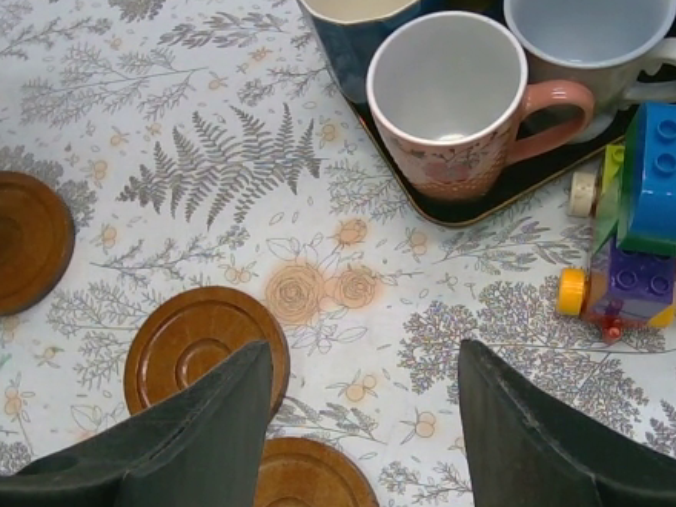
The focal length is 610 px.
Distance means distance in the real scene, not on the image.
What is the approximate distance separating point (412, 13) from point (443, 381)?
207mm

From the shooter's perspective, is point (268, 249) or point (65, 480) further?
point (268, 249)

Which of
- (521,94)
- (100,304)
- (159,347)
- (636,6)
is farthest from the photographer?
(100,304)

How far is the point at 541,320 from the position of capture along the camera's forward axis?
0.35 m

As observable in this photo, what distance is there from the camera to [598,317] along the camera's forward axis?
326 mm

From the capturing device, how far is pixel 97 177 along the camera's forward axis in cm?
47.2

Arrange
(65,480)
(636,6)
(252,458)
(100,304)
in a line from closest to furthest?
(65,480) → (252,458) → (636,6) → (100,304)

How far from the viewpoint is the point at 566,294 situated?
0.34 metres

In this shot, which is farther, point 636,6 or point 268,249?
point 268,249

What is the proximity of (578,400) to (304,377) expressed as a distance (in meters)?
0.16

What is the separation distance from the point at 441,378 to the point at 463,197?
109 mm

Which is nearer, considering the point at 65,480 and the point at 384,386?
the point at 65,480

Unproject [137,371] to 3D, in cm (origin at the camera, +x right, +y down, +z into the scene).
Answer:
(-13.0, 7.6, 39.5)

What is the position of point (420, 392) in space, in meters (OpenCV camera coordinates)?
(0.049, 0.083, 0.357)

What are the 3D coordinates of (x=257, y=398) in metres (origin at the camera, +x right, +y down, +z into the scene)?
(-0.017, 0.031, 0.128)

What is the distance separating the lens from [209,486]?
92mm

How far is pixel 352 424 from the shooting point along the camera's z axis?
14.18 inches

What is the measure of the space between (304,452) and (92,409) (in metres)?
0.15

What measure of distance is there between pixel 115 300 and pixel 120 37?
233mm

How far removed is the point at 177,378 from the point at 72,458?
0.33 metres

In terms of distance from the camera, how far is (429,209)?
0.37 m

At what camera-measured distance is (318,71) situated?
0.46 metres

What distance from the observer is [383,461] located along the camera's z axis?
0.35 metres
